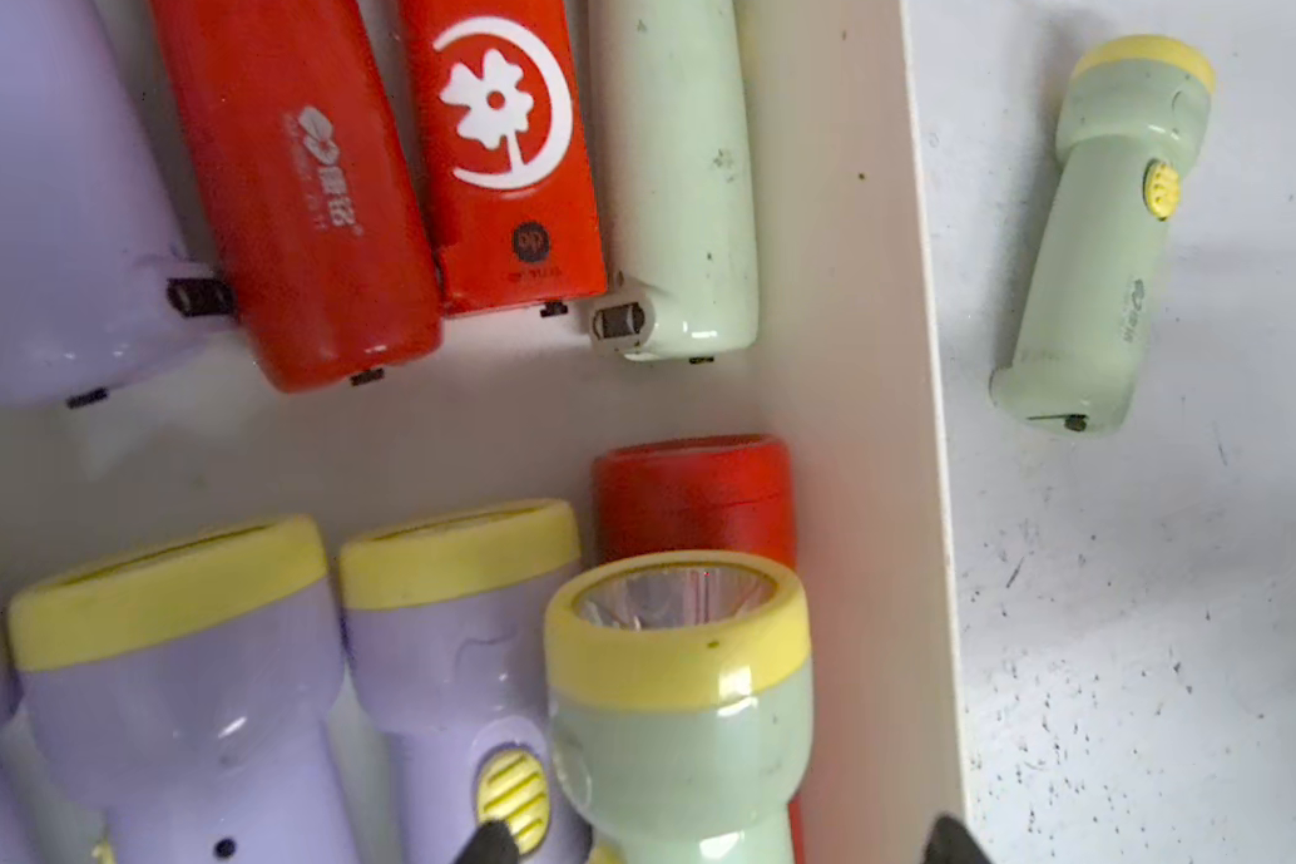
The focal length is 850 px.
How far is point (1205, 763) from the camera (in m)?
0.307
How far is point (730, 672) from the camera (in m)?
0.127
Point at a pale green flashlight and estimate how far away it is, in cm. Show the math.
Pixel: (1141, 87)
Opposite edges: (1049, 428), (1157, 36)
Span in pixels = sqrt((1157 - 1049)^2 + (428 - 36)^2) = 407 px
Actual span ≈ 12.3 cm
Distance from the camera = focal length * actual span / span in pixels = 850 * 12.3 / 407 = 25.7 cm
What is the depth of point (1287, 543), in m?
0.345
